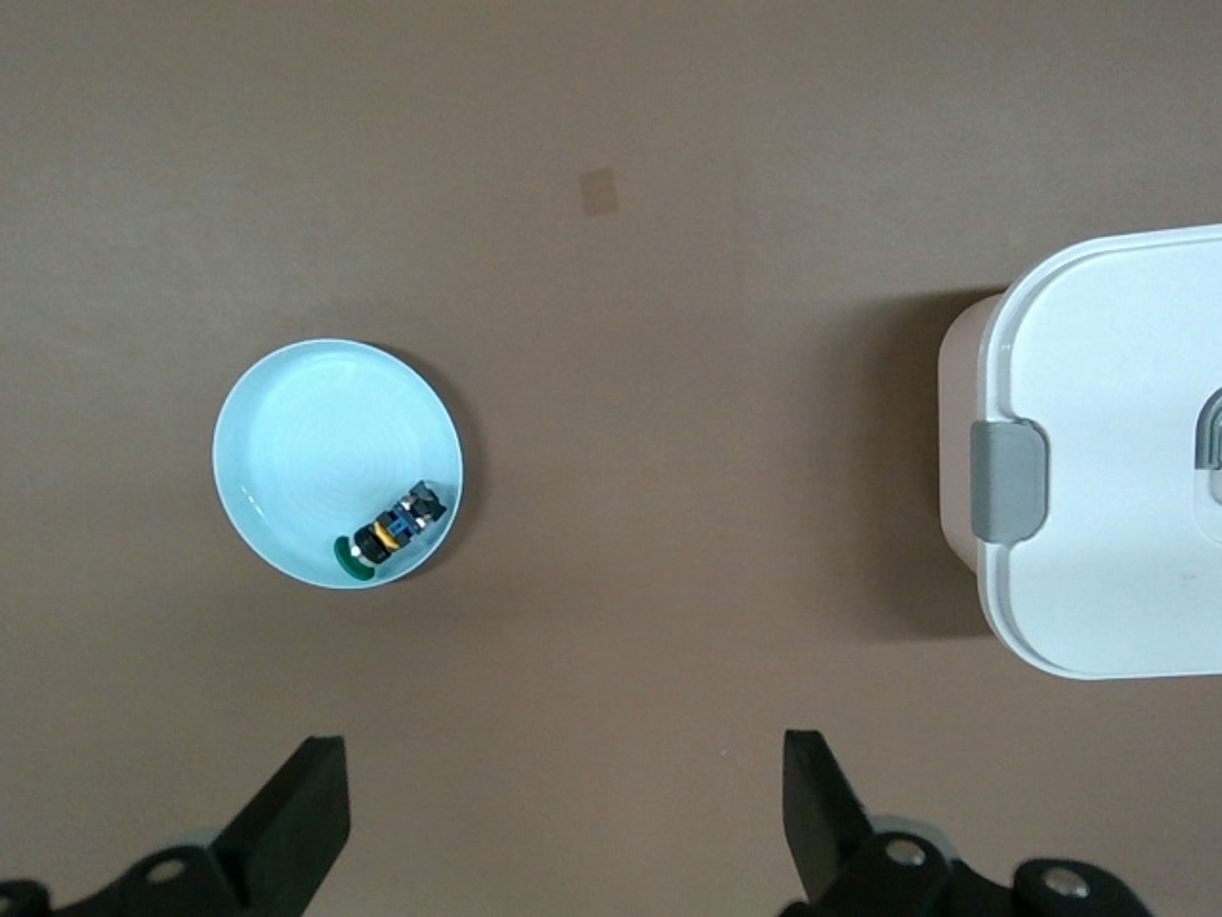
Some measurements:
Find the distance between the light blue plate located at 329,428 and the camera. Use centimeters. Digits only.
54.7

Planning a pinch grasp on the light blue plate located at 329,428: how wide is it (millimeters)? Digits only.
184

